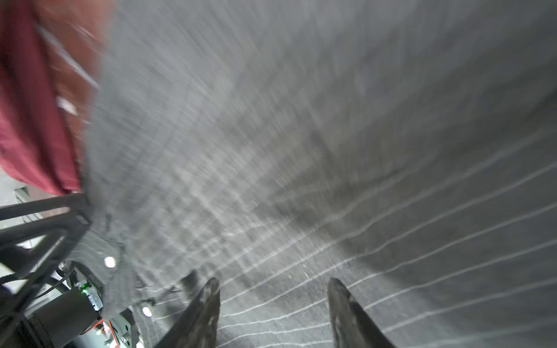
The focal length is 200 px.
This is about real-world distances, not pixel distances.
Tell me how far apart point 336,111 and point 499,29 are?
0.179 feet

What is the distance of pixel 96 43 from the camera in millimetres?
166

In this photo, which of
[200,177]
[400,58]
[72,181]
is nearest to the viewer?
[400,58]

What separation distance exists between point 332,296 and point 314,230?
0.036 m

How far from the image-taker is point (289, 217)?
0.392 ft

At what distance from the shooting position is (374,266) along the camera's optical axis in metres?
0.104

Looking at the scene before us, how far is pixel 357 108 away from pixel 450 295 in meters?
0.091

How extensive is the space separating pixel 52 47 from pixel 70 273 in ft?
1.087

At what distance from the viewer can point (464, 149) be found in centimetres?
7.5

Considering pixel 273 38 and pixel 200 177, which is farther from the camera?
pixel 200 177

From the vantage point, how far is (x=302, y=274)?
12.4 centimetres

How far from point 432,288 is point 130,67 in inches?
8.97

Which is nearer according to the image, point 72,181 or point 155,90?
point 155,90

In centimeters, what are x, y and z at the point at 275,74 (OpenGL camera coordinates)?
(0.2, 4.8, -9.8)

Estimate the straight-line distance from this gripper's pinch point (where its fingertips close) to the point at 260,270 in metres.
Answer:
0.047

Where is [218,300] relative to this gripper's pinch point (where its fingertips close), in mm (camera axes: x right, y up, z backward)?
(-23, -3, 4)

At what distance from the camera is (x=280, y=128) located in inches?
4.11

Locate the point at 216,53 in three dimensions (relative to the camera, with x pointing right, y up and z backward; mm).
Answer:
(-30, 63, -108)

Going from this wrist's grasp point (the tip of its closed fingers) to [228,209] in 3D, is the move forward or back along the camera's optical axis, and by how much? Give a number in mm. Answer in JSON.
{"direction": "forward", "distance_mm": 36}

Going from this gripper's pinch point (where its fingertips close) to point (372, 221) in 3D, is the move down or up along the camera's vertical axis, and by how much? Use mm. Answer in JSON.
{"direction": "up", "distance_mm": 29}

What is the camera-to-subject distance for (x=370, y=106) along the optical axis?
0.085m

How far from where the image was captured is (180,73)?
0.397ft

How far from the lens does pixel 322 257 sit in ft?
0.379

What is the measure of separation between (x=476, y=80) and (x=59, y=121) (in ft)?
1.171

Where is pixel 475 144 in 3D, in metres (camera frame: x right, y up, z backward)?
(0.077, 0.011, -0.074)

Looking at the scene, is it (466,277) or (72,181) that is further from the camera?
(72,181)

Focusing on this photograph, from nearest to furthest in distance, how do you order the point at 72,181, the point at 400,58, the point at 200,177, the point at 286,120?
the point at 400,58 → the point at 286,120 → the point at 200,177 → the point at 72,181
